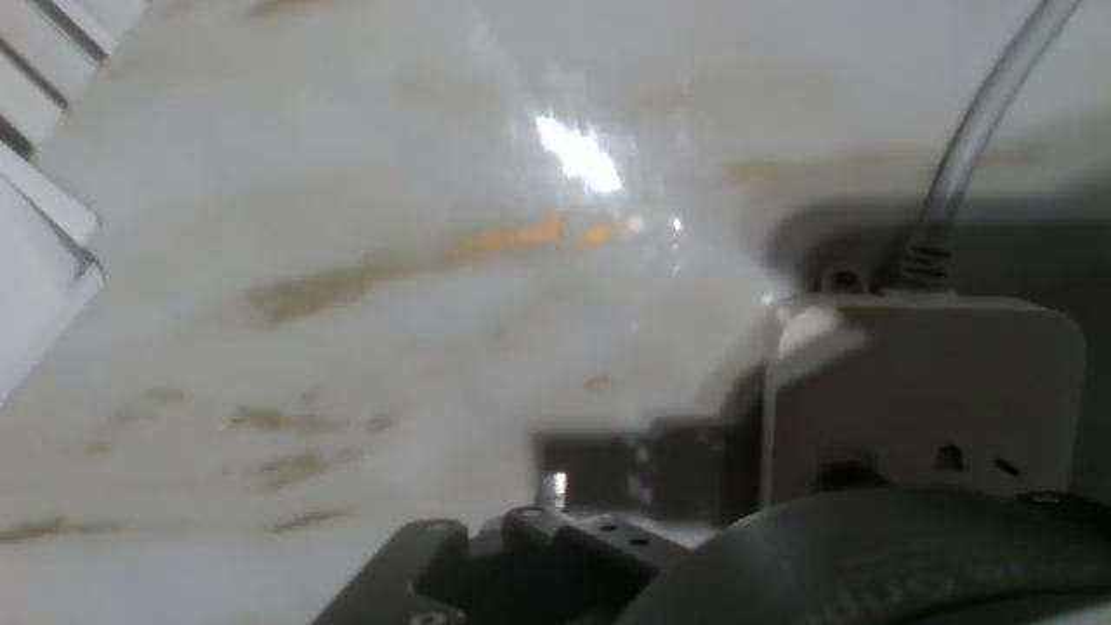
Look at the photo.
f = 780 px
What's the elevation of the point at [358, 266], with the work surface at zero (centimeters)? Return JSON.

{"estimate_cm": 0.0}

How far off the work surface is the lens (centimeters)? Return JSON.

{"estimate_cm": 25.9}

